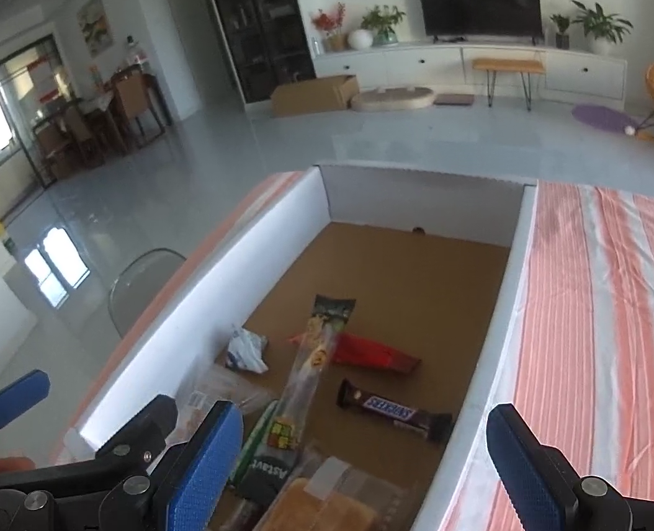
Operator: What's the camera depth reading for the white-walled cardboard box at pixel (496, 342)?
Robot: 25 cm
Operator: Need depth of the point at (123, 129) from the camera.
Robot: 347 cm
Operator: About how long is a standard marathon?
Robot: A marathon is about 42.2 kilometres long.
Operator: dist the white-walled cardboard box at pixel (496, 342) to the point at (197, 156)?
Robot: 302 cm
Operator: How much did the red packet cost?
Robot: I can't tell its price from the photo.
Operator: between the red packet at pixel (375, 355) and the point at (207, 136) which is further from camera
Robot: the point at (207, 136)
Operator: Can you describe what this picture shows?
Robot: An open box holding several packaged snacks sits on a striped cloth, with gripper jaws in front and a living room with a shiny floor behind.
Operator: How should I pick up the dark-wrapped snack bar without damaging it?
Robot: Grip it gently around the middle.
